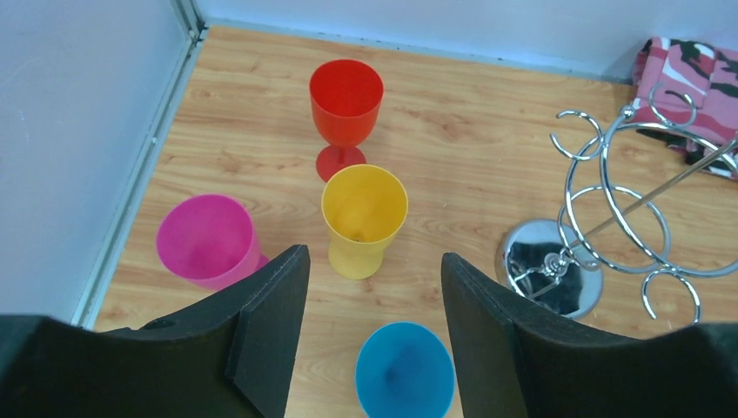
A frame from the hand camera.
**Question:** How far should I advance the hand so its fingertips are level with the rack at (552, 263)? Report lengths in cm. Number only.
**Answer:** 19.3

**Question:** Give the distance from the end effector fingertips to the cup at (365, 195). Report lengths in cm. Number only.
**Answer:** 26.5

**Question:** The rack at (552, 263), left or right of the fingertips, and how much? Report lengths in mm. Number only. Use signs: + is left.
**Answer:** -233

